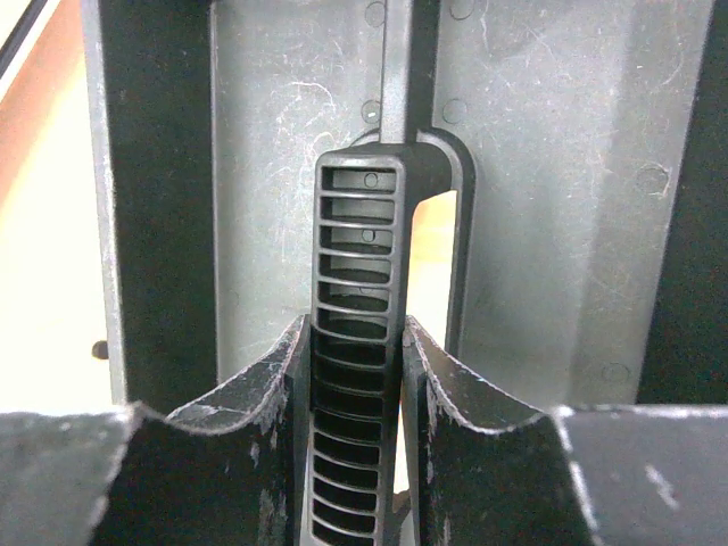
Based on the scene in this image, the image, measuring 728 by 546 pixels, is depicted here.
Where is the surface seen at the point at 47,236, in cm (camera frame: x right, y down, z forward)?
(-18.6, -2.3, 26.1)

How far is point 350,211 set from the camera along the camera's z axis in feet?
0.431

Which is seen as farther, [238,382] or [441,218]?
[441,218]

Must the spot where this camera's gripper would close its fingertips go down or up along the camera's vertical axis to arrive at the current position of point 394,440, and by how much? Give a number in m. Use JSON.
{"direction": "down", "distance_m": 0.032}

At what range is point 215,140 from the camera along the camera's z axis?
0.194 m

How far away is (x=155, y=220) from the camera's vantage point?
0.581ft

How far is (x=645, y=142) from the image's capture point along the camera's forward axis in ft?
0.480

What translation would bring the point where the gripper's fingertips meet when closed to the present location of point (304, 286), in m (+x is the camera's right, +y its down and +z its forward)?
(-0.024, -0.013, 0.049)

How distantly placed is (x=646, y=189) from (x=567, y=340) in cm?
5.9

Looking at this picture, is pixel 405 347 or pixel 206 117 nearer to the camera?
pixel 405 347

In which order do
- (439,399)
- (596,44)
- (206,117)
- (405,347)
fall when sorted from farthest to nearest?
1. (206,117)
2. (596,44)
3. (405,347)
4. (439,399)

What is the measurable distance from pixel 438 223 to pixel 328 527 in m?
0.105

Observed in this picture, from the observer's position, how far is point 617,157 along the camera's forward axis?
5.85 inches

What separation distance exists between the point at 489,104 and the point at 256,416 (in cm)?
13.3

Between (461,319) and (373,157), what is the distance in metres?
0.080

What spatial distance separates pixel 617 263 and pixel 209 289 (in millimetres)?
169

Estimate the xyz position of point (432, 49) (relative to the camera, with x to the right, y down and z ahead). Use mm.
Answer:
(25, -78, 154)

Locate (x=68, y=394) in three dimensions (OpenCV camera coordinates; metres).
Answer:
(-0.187, 0.076, 0.281)

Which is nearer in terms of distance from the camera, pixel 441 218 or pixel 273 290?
pixel 441 218

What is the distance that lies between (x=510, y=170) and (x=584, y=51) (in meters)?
0.043

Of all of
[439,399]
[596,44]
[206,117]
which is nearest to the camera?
[439,399]

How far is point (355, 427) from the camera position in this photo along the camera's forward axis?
0.133m

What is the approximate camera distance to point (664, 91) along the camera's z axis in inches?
5.62

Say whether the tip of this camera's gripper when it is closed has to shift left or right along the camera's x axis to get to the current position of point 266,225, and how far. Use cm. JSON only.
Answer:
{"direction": "left", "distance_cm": 4.0}

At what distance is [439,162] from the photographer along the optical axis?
0.148 metres

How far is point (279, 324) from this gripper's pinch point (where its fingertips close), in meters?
0.068

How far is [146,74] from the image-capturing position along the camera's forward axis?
16.7 cm
